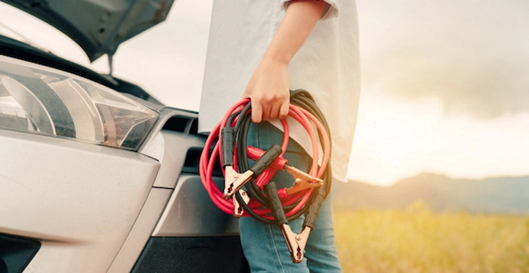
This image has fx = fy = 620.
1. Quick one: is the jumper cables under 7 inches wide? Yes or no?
no
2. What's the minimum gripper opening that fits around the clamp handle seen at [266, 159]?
roughly 0.8 inches
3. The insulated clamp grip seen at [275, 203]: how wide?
roughly 0.9 inches
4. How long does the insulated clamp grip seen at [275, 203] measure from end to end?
roughly 3.1 inches
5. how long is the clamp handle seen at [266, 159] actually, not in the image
roughly 2.8 inches
